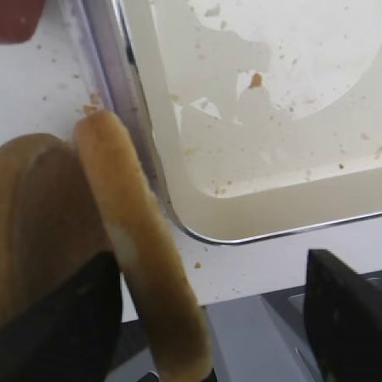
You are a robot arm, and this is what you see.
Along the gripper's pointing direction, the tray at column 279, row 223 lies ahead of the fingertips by 2.6 in.
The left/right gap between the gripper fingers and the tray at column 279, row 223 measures 1.2 in to the right.
